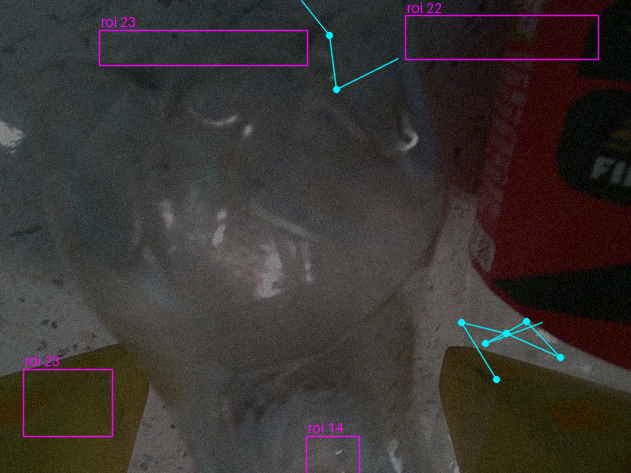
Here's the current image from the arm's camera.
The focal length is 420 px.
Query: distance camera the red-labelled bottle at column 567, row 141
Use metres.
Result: 0.068
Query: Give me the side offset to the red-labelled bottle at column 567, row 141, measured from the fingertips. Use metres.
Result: 0.044 to the right
